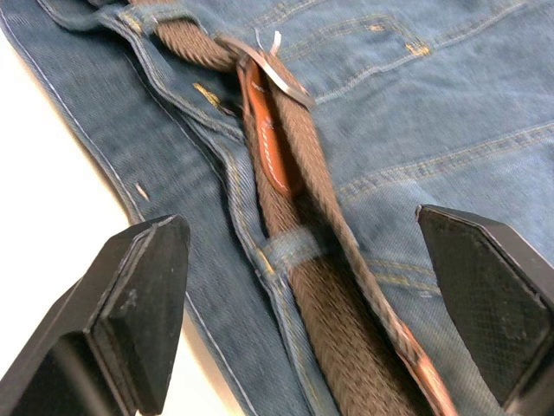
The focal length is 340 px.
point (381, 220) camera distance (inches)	5.4
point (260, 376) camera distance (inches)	4.6
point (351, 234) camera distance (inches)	4.7
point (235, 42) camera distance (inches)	6.2
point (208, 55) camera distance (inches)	6.4
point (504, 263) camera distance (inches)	2.5
